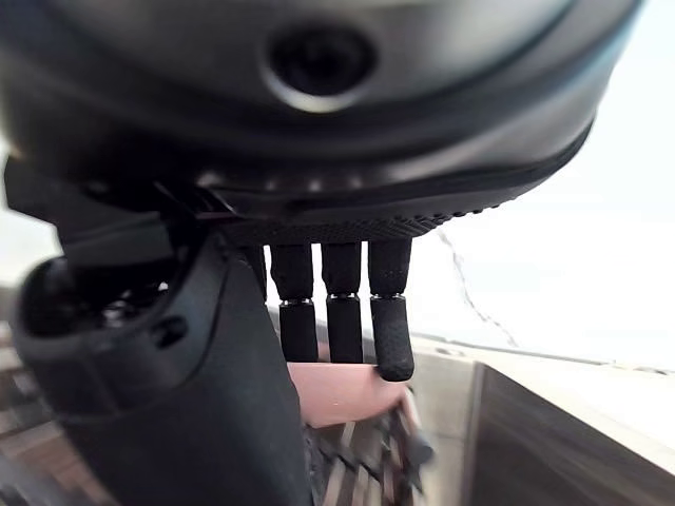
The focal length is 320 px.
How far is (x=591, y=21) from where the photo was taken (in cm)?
4.4

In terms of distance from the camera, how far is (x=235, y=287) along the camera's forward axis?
0.221 ft

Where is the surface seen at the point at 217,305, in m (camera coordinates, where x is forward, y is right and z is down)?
(0.061, -0.022, 0.008)

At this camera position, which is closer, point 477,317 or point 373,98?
point 373,98

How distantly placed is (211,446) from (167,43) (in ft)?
0.210

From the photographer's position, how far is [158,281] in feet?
0.188

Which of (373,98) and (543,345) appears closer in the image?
(373,98)

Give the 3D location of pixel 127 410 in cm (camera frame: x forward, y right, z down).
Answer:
(5.0, -3.3, 2.3)

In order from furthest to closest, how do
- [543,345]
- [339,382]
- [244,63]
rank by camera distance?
[543,345], [339,382], [244,63]

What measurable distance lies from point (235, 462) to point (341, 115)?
6.6 cm

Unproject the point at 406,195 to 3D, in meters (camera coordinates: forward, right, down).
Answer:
(0.066, 0.015, -0.014)

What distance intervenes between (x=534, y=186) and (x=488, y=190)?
1.1 centimetres

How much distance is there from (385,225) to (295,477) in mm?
66

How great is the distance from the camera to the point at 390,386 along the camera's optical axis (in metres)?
0.135

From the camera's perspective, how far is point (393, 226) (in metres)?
0.088

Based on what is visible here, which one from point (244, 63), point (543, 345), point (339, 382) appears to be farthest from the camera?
point (543, 345)

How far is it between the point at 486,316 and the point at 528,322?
0.191 ft

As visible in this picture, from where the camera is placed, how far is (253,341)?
0.069 meters

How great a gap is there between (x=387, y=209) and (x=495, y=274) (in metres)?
0.480

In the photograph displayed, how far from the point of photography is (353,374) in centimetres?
13.1

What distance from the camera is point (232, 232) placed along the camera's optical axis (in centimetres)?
7.3

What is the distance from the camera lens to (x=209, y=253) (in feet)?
0.203
